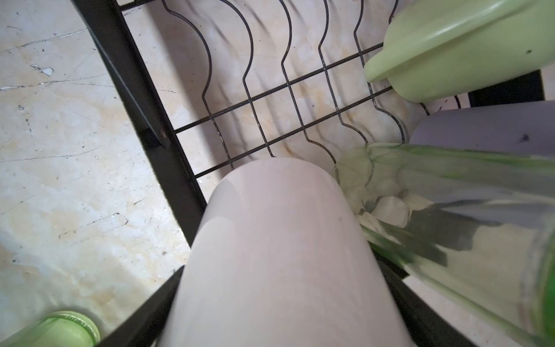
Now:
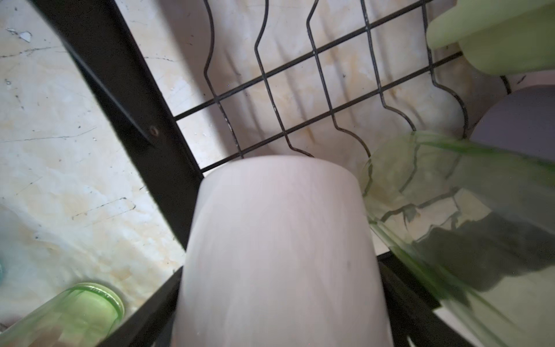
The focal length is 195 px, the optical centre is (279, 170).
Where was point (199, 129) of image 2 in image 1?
[194, 148]
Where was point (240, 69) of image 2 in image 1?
[230, 98]
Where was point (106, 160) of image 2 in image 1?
[105, 176]
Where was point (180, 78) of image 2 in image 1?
[180, 106]
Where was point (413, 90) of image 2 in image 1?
[365, 116]
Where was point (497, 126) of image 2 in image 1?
[423, 137]
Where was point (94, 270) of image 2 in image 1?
[73, 295]
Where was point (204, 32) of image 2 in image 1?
[203, 71]
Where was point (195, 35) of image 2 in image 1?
[195, 73]
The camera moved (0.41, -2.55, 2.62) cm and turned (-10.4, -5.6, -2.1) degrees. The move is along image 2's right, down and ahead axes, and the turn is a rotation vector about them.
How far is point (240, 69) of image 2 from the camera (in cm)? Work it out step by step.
Same point in image 1: (230, 98)
Lens distortion: small, but non-square pixels can throw off triangulation
Depth ≈ 13.7 cm
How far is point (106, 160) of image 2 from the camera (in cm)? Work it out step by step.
Same point in image 1: (105, 176)
Lens distortion: small
With the camera's turn undone = (105, 176) rotated by (10.4, 5.6, 2.1) degrees = (135, 136)
Disparity in x = 135 − 106 = 29 px
Pixels from centre = 135 − 279 = -144 px
Depth = (focal length × move right − pixels from centre × move ahead) / disparity = (195 × 0.41 − (-144) × 2.62) / 29 = (79.95 − (-377.28)) / 29 = 457.23 / 29 = 15.8 cm
